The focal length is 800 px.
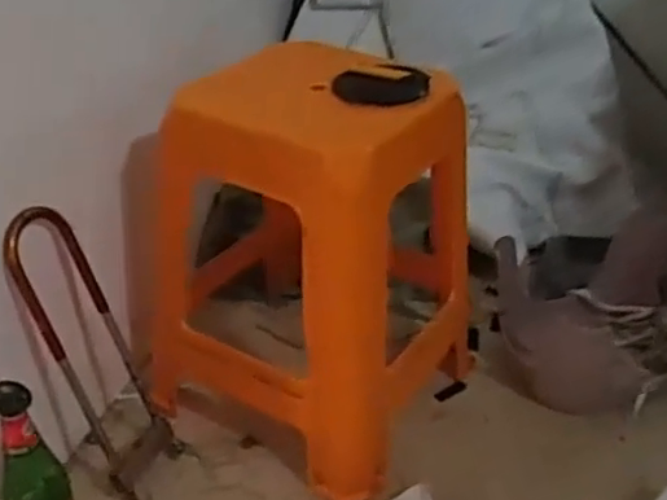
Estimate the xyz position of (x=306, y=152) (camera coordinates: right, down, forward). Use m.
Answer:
(-0.029, -0.102, 0.840)

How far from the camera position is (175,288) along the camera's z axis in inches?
39.98

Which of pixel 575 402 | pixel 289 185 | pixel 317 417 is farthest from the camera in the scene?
pixel 575 402

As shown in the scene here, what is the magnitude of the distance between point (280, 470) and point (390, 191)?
1.368 ft

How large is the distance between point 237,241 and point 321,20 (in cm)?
46.3

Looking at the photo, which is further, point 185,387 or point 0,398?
point 185,387

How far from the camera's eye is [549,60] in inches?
54.77

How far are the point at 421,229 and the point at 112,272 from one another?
0.501m

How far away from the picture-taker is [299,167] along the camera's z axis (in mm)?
852

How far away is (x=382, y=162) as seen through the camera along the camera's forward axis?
85.9cm

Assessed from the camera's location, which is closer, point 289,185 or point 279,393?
point 289,185

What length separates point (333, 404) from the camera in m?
0.980

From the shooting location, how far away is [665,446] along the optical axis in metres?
1.141

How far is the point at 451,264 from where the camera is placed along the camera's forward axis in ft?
3.629

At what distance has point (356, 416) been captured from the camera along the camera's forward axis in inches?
38.79

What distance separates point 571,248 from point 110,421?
0.833 meters

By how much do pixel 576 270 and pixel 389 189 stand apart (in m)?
0.668

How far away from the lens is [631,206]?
146.5 cm

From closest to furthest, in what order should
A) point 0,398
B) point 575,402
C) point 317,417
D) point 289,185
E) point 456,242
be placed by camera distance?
point 0,398 → point 289,185 → point 317,417 → point 456,242 → point 575,402

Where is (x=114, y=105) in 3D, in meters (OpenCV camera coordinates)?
(-0.301, -0.198, 1.099)

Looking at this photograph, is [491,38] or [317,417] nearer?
[317,417]

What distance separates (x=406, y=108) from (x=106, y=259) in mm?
482

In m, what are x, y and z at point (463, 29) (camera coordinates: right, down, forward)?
(0.243, -0.415, 1.515)
